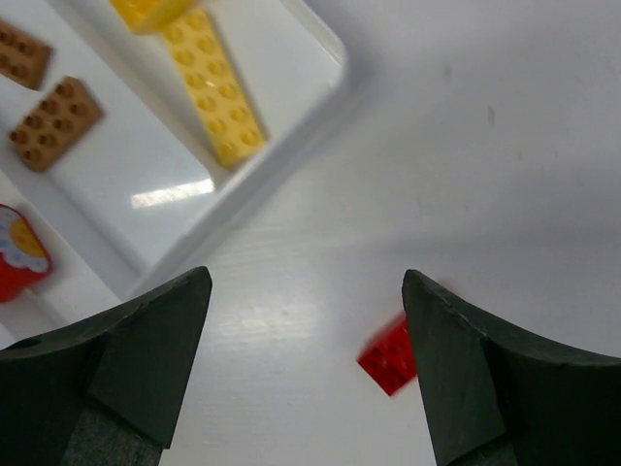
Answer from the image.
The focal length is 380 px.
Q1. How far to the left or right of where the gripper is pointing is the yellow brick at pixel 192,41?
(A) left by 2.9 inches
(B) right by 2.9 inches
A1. A

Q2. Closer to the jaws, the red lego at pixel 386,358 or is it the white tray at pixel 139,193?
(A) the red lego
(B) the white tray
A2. A

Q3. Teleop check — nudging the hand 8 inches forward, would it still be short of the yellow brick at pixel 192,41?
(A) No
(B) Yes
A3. A

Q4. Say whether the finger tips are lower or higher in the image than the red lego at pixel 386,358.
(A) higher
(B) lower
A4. A

